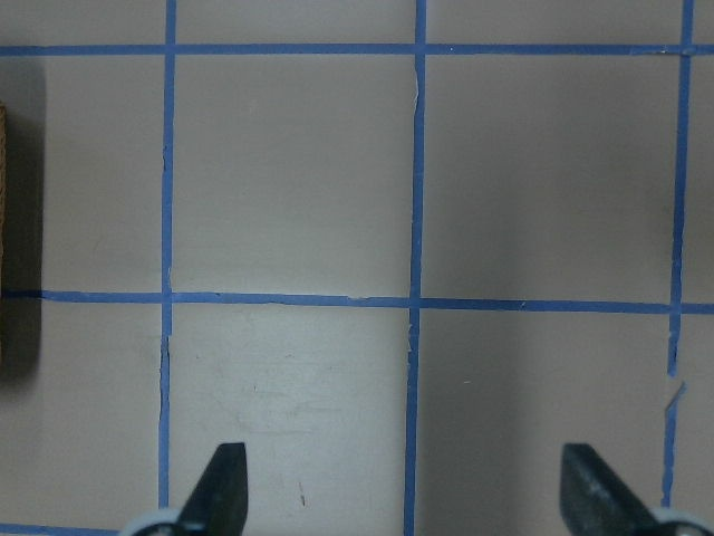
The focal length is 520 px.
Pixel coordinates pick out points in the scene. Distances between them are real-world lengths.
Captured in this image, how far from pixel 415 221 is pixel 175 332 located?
255 mm

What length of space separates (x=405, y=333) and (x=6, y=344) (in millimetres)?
395

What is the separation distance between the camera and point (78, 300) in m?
0.510

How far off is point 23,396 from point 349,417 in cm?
32.6

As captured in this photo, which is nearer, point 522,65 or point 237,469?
point 237,469

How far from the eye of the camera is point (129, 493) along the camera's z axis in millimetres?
519

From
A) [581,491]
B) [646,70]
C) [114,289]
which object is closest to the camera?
[581,491]

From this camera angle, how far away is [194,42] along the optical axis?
484 millimetres

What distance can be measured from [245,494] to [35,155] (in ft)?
1.600

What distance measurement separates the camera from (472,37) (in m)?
0.472

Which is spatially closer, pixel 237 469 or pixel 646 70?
pixel 237 469

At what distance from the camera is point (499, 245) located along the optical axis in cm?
48.7

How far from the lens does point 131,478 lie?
1.701 ft

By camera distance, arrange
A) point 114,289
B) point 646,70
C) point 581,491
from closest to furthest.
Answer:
1. point 581,491
2. point 646,70
3. point 114,289

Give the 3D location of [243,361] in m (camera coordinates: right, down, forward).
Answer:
(-0.118, 0.092, 0.506)

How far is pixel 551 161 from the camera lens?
0.478 metres

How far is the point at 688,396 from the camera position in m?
0.489

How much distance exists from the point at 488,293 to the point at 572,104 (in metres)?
0.188

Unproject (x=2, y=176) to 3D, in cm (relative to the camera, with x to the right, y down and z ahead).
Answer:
(-33.5, -8.3, 48.0)

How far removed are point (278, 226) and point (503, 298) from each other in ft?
0.732

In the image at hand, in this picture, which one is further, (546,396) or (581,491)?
(546,396)

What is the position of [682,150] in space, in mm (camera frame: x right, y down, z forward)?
(286, -105, 471)

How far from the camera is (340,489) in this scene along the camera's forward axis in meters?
0.510
